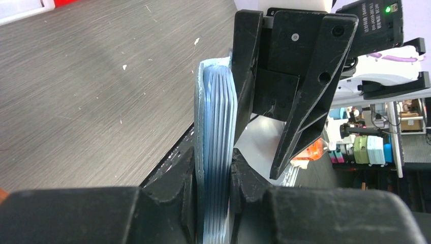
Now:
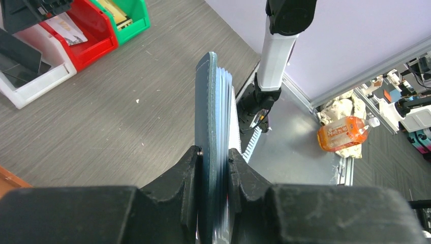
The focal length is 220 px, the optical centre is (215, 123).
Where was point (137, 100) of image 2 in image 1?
[124, 66]
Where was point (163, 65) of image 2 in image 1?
[162, 30]
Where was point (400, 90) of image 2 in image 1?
[349, 117]
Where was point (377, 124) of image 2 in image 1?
[334, 148]
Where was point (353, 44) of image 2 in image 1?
hidden
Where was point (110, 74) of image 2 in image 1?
[97, 23]
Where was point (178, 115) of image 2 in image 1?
[165, 95]
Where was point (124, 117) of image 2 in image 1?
[105, 84]
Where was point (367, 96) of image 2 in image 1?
hidden
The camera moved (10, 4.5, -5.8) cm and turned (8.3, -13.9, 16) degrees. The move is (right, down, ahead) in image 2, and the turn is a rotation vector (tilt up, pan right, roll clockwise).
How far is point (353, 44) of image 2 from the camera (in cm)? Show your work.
In image 1: hidden, so can't triangulate
Depth ~ 72.1 cm
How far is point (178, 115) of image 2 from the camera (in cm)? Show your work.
In image 1: (165, 95)
Lens distortion: small
Corrected for the turn = (165, 95) rotated by (-8.3, 13.9, -16) degrees = (218, 134)
Parallax in x = 218 - 178 = 40 px
Pixels from centre = 218 - 215 = 3 px
Depth = (focal length * move right - pixels from centre * move ahead) / parallax = (220 * 10 - 3 * (-5.8)) / 40 = (2200 - (-17.4)) / 40 = 2217.4 / 40 = 55.4 cm
